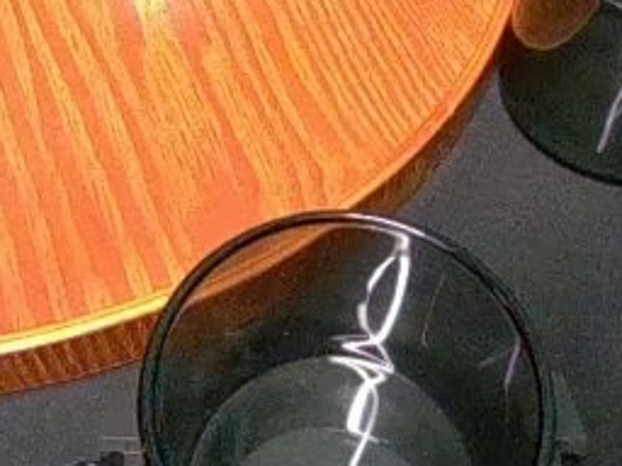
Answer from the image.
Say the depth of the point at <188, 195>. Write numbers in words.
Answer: Twenty-four centimetres
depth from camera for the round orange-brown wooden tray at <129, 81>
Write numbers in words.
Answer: Twenty-six centimetres
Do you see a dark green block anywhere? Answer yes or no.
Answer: No
